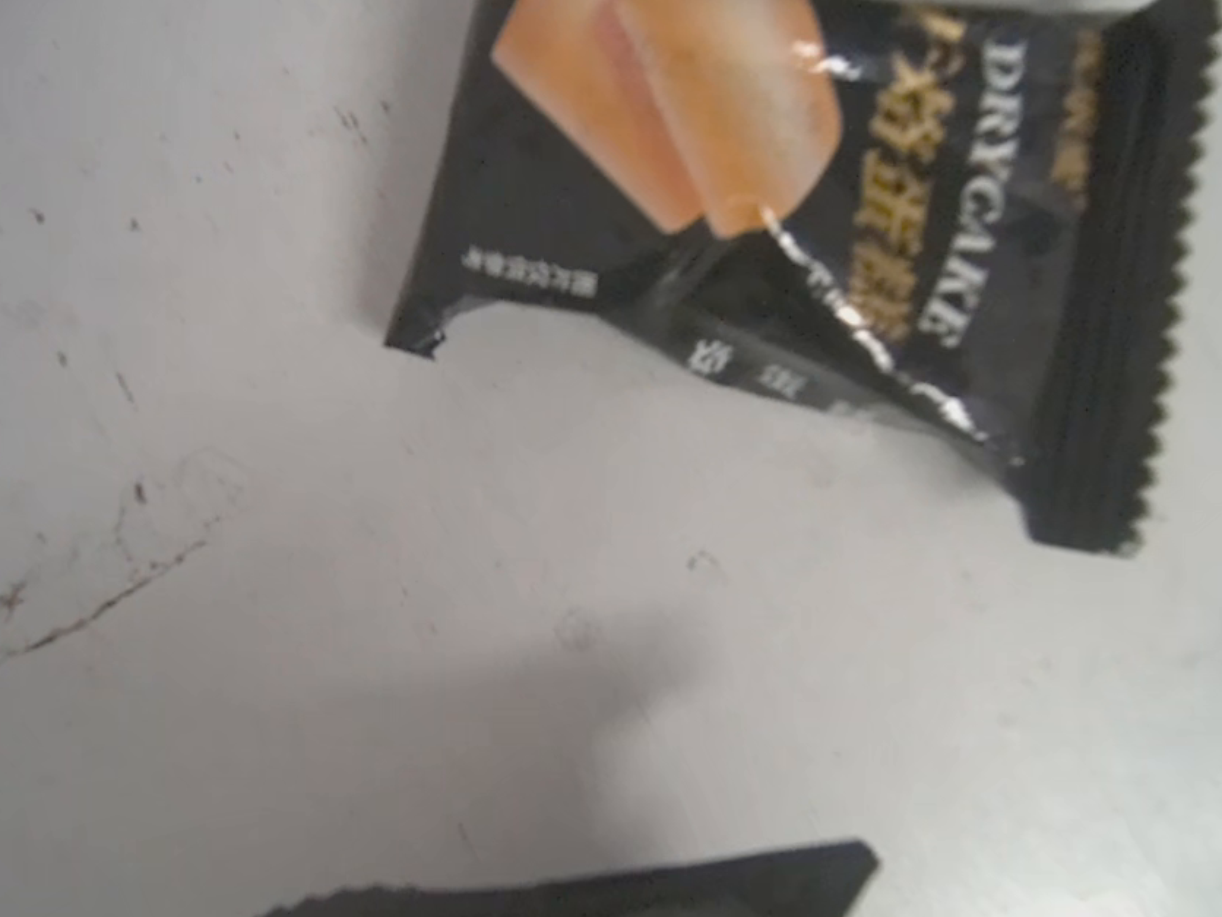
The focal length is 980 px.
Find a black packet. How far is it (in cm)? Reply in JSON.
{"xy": [870, 196], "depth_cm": 9.7}
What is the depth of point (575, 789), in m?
0.117
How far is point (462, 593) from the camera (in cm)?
11.6
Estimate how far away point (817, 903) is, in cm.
7.8
